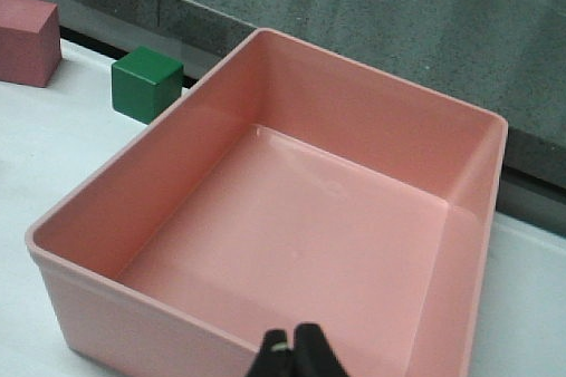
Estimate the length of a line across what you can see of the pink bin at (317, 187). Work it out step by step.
Actual span ~ 25.6 cm
Edge pixels: (71, 194), (483, 261)
Span in pixels = sqrt((483 - 71)**2 + (261 - 194)**2) = 417 px
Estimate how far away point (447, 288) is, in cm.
40.0
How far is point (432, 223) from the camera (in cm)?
51.8
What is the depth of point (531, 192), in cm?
53.6
